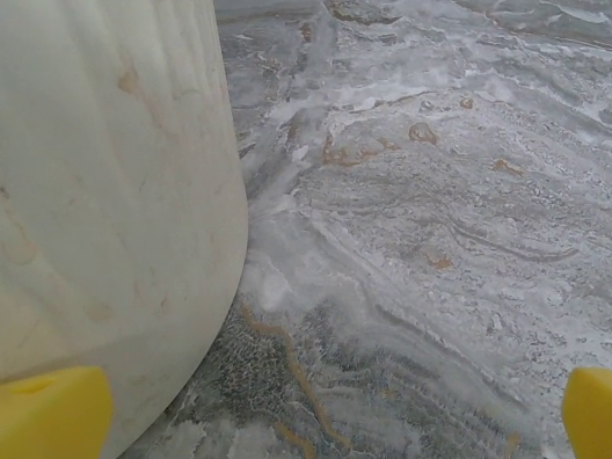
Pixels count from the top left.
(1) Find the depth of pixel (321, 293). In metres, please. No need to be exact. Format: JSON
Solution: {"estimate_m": 0.17}
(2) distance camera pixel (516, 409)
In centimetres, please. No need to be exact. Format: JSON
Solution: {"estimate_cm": 14}
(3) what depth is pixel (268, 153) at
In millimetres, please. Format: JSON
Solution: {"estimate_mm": 223}
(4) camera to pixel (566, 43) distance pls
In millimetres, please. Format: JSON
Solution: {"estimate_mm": 258}
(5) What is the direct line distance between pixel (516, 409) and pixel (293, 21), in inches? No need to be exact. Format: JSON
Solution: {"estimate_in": 10}
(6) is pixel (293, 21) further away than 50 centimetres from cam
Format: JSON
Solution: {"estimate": false}
